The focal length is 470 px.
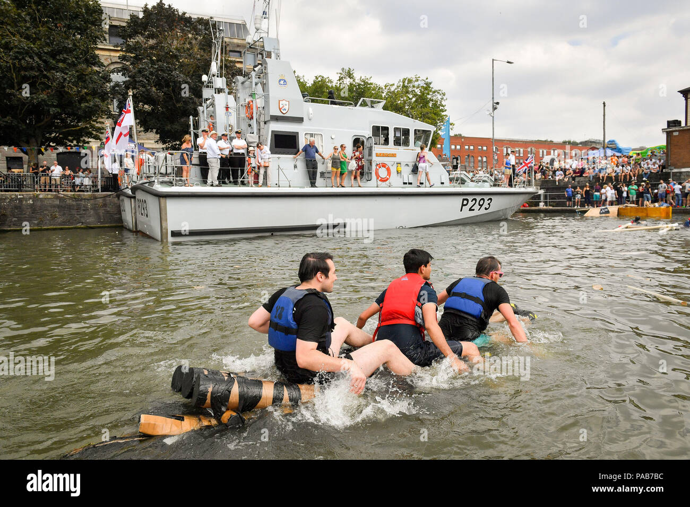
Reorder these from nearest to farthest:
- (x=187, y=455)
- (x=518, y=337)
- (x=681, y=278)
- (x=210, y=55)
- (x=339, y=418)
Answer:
(x=187, y=455), (x=339, y=418), (x=518, y=337), (x=681, y=278), (x=210, y=55)

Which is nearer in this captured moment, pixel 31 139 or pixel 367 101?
pixel 367 101

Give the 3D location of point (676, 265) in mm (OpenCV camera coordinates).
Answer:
(6787, 245, 9633)

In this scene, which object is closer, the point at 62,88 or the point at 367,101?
the point at 367,101

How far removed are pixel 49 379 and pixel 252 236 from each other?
1090 cm

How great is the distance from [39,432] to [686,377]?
17.2ft

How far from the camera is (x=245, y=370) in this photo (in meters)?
4.48

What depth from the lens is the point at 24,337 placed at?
5391 mm

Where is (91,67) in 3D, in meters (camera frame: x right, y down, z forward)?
(-13.73, -10.06, 25.44)

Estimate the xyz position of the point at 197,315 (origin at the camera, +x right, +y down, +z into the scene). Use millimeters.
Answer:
(-1974, 836, 6305)

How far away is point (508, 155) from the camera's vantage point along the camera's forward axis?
74.8ft

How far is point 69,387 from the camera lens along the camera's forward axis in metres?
4.07

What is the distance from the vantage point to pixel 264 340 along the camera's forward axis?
541 cm

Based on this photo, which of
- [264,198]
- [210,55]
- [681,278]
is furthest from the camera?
[210,55]

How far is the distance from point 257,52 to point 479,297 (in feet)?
45.9

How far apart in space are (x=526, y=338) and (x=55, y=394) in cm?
445

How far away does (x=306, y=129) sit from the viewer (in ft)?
51.9

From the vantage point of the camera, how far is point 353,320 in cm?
610

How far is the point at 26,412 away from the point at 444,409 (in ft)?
10.6

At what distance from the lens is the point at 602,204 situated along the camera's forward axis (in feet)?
92.1

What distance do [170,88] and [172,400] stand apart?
93.0ft

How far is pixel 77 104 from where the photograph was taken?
23953mm
